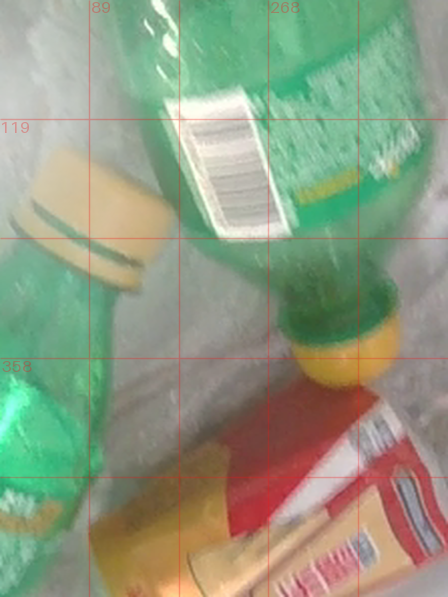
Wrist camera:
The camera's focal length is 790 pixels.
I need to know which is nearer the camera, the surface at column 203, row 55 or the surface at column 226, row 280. the surface at column 203, row 55
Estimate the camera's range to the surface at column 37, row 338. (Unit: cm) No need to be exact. 17 cm
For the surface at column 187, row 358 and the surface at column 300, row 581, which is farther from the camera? the surface at column 187, row 358
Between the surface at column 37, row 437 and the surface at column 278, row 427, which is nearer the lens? the surface at column 37, row 437
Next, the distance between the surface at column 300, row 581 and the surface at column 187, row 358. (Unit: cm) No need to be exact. 7 cm
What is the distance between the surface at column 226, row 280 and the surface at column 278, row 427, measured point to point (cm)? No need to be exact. 4 cm
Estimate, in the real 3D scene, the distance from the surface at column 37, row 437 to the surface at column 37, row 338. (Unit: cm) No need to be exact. 2 cm
